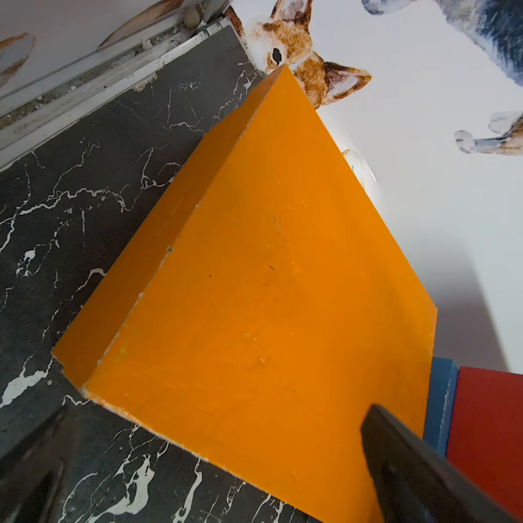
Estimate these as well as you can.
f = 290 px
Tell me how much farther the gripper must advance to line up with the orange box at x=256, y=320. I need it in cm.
8.5

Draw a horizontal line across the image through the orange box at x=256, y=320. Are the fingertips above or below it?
below

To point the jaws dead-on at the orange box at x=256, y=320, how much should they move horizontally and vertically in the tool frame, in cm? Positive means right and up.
(2.1, -3.0)

